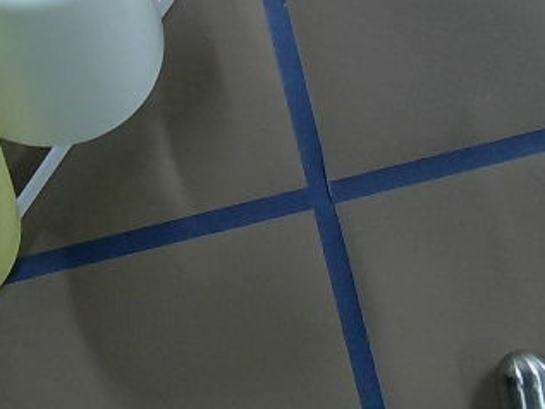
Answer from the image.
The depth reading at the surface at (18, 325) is 35.0 cm.
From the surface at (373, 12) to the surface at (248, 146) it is 7.9 cm.
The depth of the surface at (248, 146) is 34.7 cm.
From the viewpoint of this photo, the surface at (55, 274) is 35.0 cm away.
